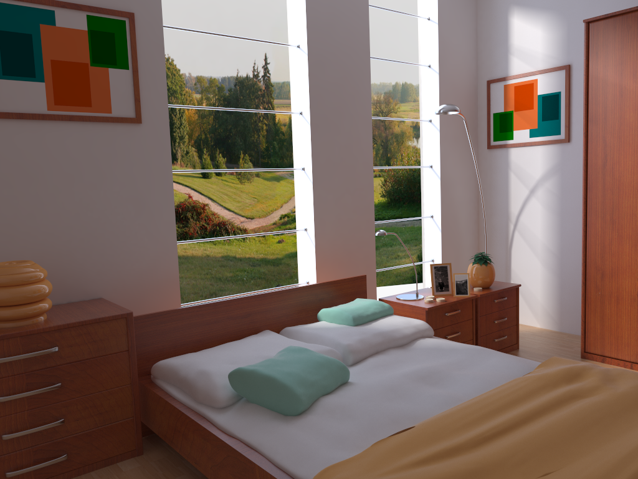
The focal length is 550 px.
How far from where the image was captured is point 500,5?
13.4 ft

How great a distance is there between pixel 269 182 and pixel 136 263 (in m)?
2.89

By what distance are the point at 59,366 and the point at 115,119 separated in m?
1.15

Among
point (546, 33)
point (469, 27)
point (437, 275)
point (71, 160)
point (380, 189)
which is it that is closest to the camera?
point (71, 160)

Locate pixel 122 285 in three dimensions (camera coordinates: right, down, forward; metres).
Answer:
(-0.95, 0.22, 2.67)

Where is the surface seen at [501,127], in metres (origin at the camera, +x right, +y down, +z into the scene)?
(1.37, -0.84, 4.15)

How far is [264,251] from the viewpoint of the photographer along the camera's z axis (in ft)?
18.1

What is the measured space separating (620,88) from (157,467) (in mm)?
3021

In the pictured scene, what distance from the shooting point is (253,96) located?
5348 mm

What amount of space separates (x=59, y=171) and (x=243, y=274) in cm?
306

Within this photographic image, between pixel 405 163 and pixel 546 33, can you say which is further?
pixel 405 163

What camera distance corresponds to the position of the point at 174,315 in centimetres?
258

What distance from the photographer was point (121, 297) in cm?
267

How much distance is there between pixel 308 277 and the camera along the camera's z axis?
11.4 ft

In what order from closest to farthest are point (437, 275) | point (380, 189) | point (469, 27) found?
1. point (437, 275)
2. point (469, 27)
3. point (380, 189)

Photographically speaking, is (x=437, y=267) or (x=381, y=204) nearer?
(x=437, y=267)

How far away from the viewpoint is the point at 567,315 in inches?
153

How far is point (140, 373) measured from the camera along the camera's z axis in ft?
8.17

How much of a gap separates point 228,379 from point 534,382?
3.76 feet

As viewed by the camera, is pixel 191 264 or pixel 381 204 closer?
pixel 191 264

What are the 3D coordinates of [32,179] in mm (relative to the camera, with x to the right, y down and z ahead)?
(-1246, -261, 2400)

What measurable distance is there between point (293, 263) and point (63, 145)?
3377mm

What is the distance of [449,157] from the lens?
13.6 feet
